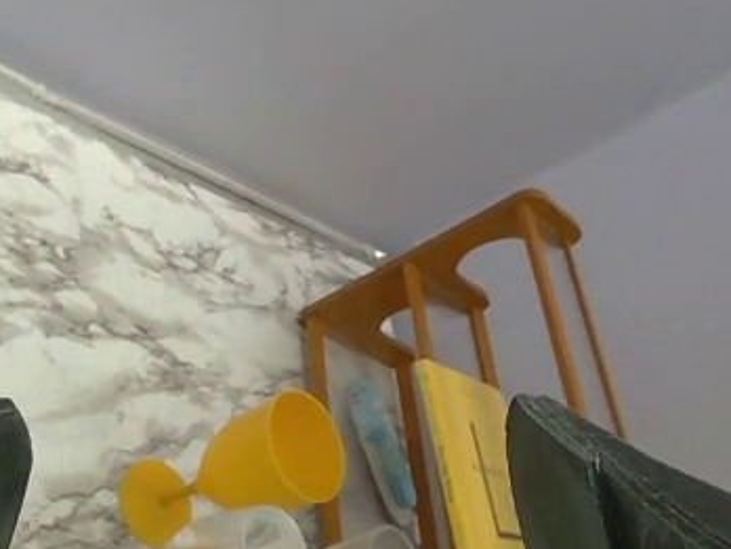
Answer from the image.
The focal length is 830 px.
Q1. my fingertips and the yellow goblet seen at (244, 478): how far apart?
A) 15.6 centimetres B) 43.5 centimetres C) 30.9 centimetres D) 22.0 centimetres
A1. B

